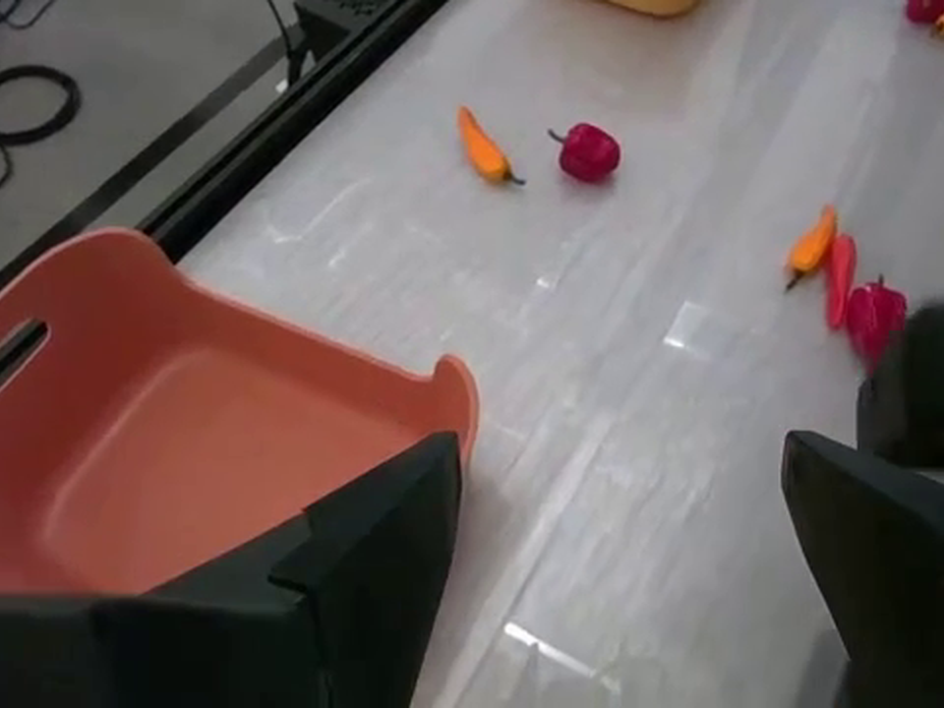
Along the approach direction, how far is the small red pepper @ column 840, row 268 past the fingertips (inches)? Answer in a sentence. The approach depth from the fingertips to the small red pepper @ column 840, row 268 is about 9.7 in.
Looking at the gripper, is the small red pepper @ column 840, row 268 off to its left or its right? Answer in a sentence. The lateral correction needed for the small red pepper @ column 840, row 268 is to the right.
